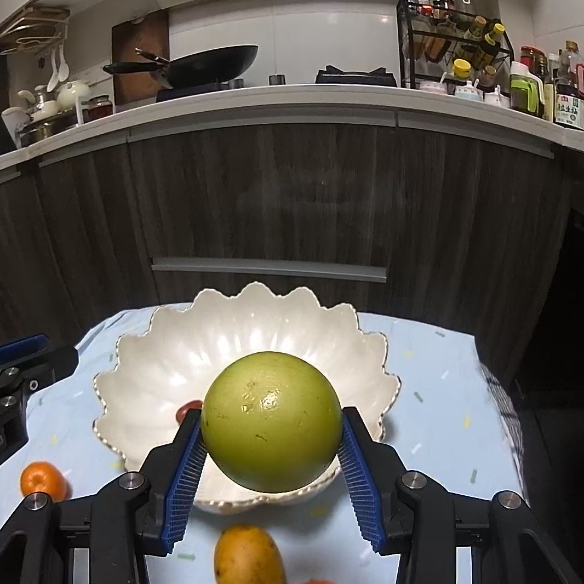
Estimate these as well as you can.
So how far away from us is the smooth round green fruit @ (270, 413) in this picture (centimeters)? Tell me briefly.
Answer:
The distance between the lens and the smooth round green fruit @ (270, 413) is 8.9 cm.
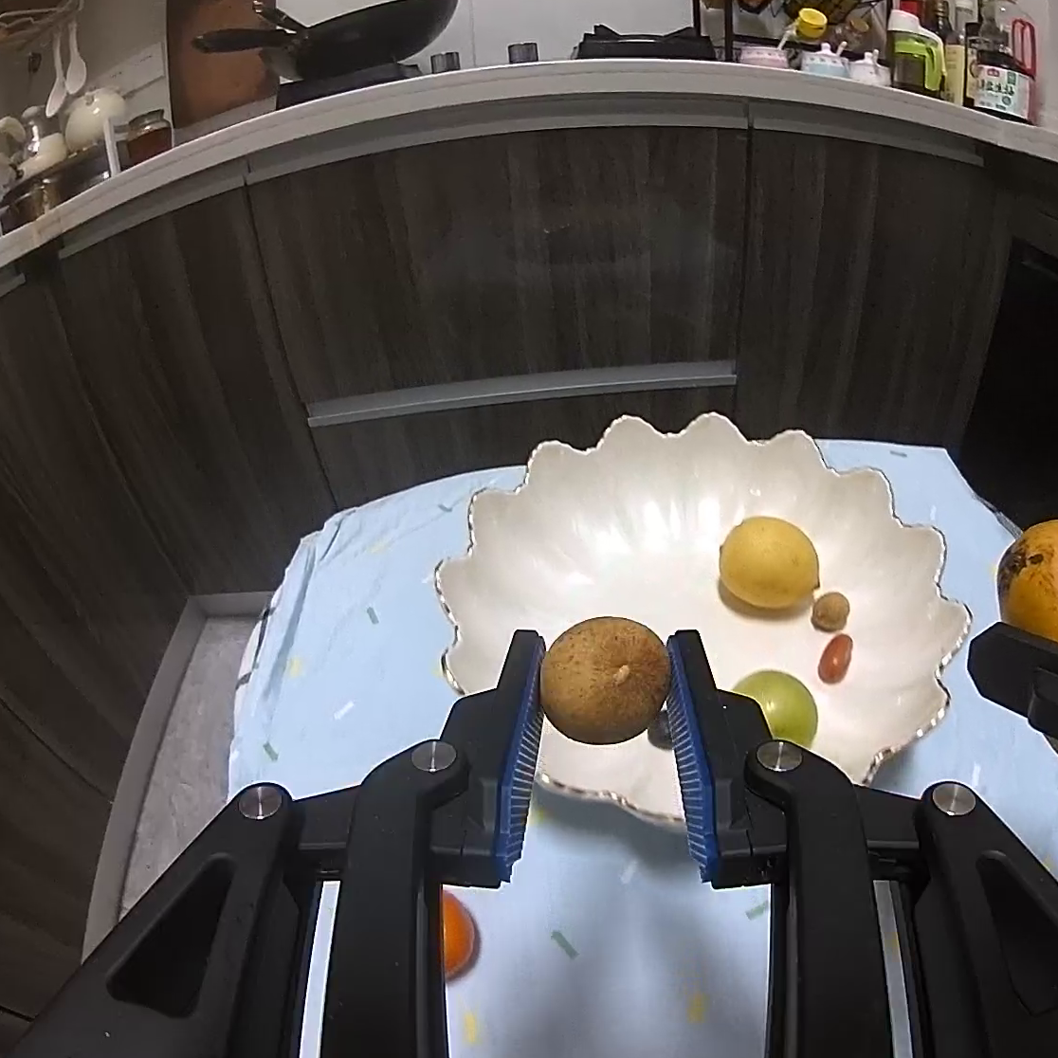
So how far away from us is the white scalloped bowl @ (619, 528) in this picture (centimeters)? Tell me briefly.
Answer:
The distance between the lens and the white scalloped bowl @ (619, 528) is 39.1 cm.
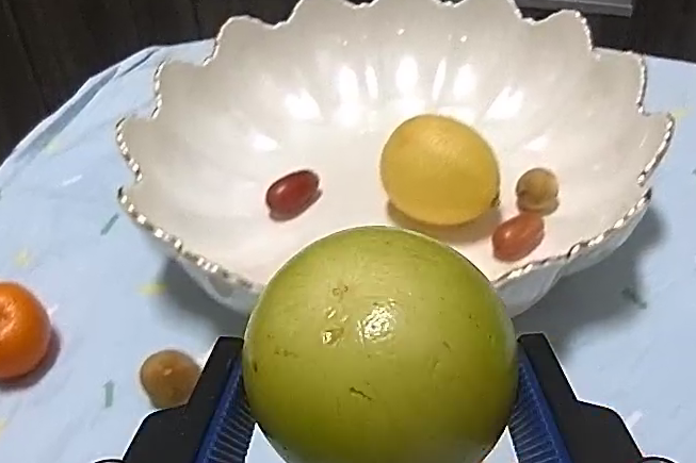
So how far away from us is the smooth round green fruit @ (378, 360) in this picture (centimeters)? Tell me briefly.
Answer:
The distance between the lens and the smooth round green fruit @ (378, 360) is 8.8 cm.
